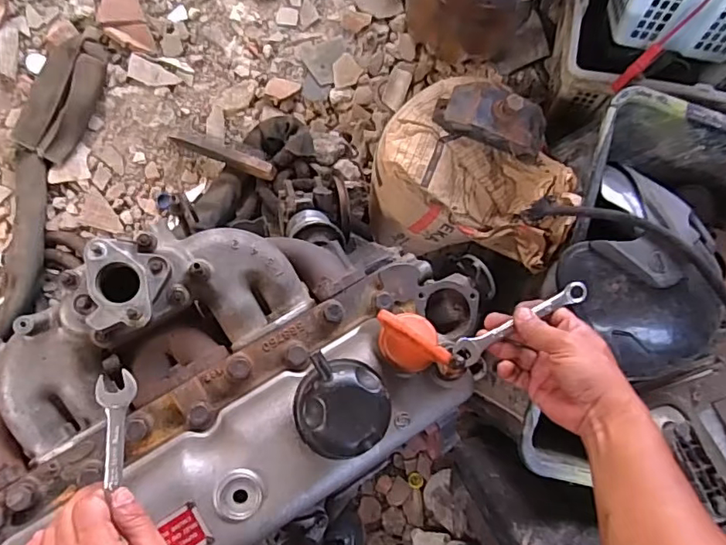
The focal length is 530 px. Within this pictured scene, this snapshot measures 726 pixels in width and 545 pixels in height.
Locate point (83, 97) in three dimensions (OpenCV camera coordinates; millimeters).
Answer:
(-543, -334, 1043)

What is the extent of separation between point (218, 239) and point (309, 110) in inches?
26.17

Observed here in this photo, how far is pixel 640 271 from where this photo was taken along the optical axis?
29.09 inches

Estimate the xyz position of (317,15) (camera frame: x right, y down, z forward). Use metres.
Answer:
(-0.100, -0.543, 1.181)

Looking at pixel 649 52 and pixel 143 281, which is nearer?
pixel 143 281

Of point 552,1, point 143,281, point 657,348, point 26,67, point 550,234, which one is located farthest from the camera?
point 552,1

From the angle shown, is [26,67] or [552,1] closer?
[26,67]

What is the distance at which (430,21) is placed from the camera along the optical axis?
3.755 feet

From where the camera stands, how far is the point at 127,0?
1.101m

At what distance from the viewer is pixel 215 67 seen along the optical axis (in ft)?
3.688

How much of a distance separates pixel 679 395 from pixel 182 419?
723 mm

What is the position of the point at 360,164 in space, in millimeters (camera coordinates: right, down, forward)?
(-7, -223, 1143)

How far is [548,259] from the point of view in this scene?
0.874 meters

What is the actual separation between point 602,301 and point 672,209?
0.164 m

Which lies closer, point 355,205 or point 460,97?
point 460,97

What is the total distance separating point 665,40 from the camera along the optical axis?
2.867 feet

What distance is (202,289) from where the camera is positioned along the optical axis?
0.553 m

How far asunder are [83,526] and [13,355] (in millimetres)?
201

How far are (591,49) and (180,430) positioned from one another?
3.273 ft

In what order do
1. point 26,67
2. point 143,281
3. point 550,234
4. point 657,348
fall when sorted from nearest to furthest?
point 143,281 < point 657,348 < point 550,234 < point 26,67

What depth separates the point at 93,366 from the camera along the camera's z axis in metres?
0.519

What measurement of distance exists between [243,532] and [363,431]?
132mm

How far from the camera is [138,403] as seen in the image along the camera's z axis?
52.6cm
